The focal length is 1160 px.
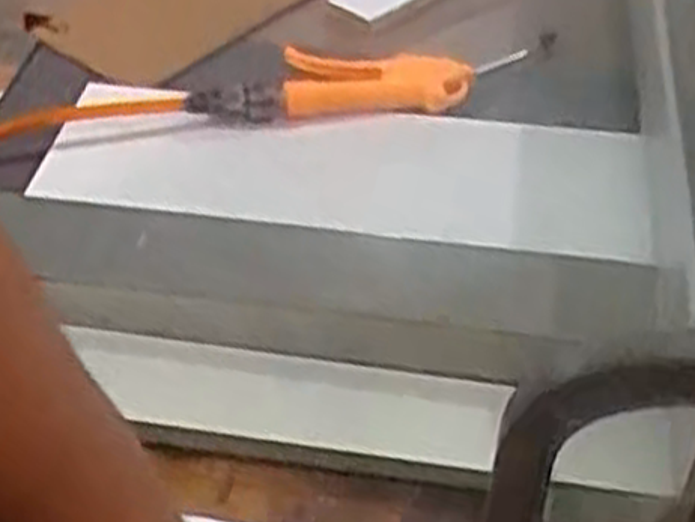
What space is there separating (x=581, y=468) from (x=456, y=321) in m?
0.195

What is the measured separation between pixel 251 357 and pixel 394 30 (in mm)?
355

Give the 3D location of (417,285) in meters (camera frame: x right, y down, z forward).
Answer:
(0.037, 0.013, 0.622)

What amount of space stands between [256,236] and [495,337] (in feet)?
0.466

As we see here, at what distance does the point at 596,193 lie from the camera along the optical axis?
0.785 metres

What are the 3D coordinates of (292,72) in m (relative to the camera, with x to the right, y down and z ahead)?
(-0.037, -0.128, 0.787)

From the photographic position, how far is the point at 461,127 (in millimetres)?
782

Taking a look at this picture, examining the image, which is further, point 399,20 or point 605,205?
point 399,20

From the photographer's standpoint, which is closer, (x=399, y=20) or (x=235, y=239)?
(x=235, y=239)

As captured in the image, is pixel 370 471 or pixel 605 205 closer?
pixel 370 471

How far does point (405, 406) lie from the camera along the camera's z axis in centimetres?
59.8

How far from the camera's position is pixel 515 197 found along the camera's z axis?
2.585 feet

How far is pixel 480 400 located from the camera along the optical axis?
599 mm

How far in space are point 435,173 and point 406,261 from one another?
0.159m

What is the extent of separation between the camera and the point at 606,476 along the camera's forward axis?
41.9 cm

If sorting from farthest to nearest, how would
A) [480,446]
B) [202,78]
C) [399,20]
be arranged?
[399,20], [202,78], [480,446]

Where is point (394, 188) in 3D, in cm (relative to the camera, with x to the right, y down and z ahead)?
(3.1, -4.7, 75.6)

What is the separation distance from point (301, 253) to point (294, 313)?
3.8 centimetres

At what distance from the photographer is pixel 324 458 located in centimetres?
56.6

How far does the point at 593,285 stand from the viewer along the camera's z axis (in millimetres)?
667

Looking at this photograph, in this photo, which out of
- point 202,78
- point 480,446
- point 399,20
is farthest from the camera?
point 399,20

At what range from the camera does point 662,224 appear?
2.557ft

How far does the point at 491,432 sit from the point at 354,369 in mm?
86
